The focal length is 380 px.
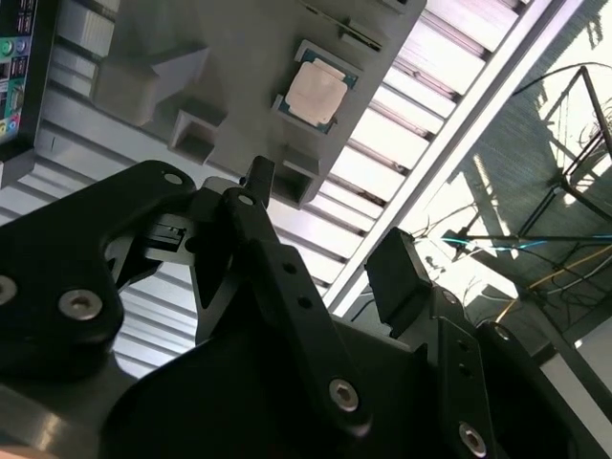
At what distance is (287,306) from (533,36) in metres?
0.35

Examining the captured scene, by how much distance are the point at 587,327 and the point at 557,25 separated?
119.9 cm

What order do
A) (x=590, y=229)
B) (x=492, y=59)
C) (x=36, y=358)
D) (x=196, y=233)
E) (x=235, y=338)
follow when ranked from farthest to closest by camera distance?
(x=590, y=229)
(x=492, y=59)
(x=196, y=233)
(x=235, y=338)
(x=36, y=358)

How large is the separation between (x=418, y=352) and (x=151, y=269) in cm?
7.3

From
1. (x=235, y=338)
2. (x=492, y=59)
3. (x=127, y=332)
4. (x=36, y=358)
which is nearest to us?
(x=36, y=358)

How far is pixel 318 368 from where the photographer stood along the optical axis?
0.06 meters

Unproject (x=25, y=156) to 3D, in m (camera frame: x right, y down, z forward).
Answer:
(-0.255, -0.065, 0.341)

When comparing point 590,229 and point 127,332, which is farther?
point 590,229

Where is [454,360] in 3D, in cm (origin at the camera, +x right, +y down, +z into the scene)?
(3.3, 2.9, 8.4)

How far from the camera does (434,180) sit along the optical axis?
37.4 cm

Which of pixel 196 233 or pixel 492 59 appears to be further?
pixel 492 59

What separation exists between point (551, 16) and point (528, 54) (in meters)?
0.03

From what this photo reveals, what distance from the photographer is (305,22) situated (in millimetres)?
303

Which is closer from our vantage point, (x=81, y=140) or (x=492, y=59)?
(x=492, y=59)

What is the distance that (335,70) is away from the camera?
30.8 centimetres

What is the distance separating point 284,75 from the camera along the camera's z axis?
0.32 metres

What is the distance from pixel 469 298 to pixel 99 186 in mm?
1599

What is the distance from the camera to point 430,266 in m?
1.41

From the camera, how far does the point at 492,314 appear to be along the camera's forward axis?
5.009ft

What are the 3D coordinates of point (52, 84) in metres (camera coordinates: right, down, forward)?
(-0.228, -0.129, 0.337)

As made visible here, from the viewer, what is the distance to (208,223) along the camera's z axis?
103 mm

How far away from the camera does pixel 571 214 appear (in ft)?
4.26

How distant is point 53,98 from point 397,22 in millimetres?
311
